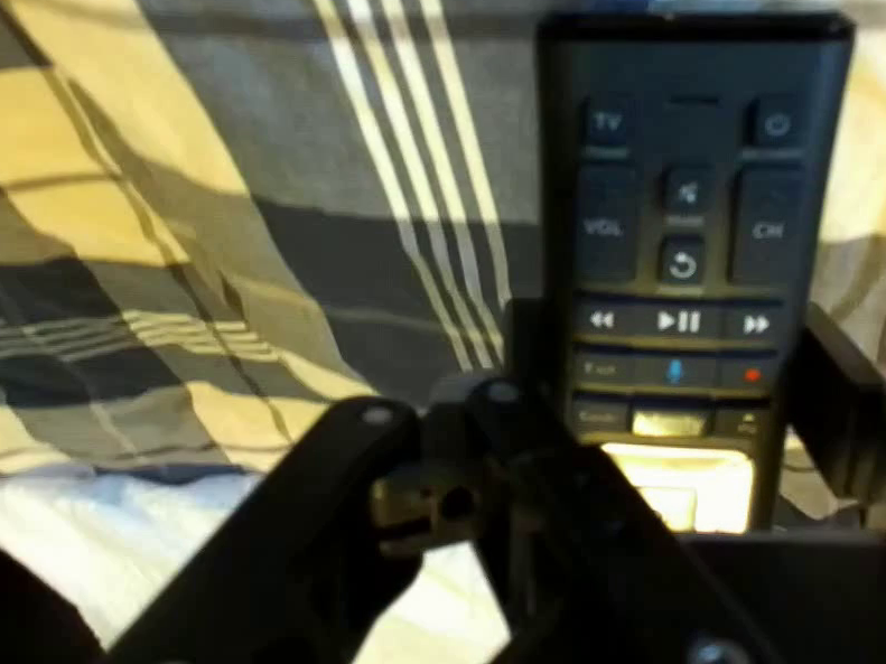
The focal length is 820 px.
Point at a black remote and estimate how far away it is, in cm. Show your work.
Pixel: (687, 96)
Endpoints: (546, 270), (811, 271)
Span in pixels = √((811 - 546)² + (271 - 270)²) = 265 px
Actual span ≈ 4.5 cm
Distance = focal length · actual span / span in pixels = 820 · 4.5 / 265 = 13.9 cm
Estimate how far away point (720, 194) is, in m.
0.134
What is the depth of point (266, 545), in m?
0.091
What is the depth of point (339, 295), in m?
0.354
